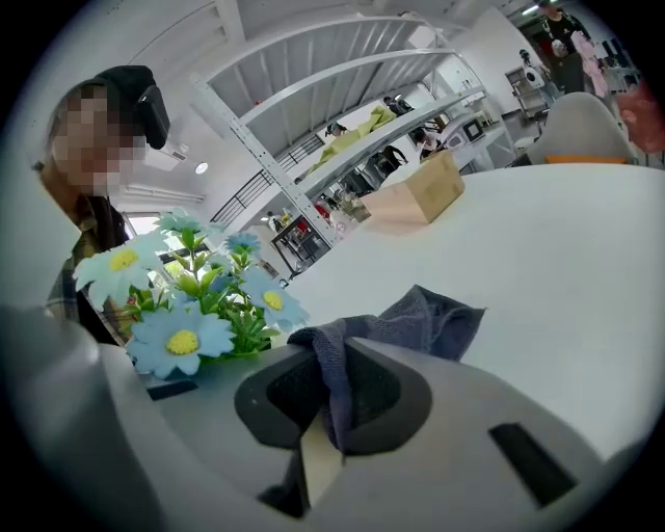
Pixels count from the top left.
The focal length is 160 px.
For the plain cardboard box at pixel 422,192 versus the spot at pixel 448,259, the deeper object is the plain cardboard box at pixel 422,192.
A string stretched from the plain cardboard box at pixel 422,192 to the spot at pixel 451,263 would measure 12.8 centimeters.
The segment joining the spot at pixel 301,190 and the spot at pixel 248,223 has a length of 696.4 centimeters.
The nearer to the camera, of the spot at pixel 208,177 and the spot at pixel 275,138, is the spot at pixel 275,138.
The estimated depth of the spot at pixel 259,186 from the camera is 592.7 centimeters.
The spot at pixel 259,186 lies at a distance from the spot at pixel 448,259 of about 747.3 centimeters.
Along the camera's viewing axis, the spot at pixel 301,190 is 61.8 centimeters out.
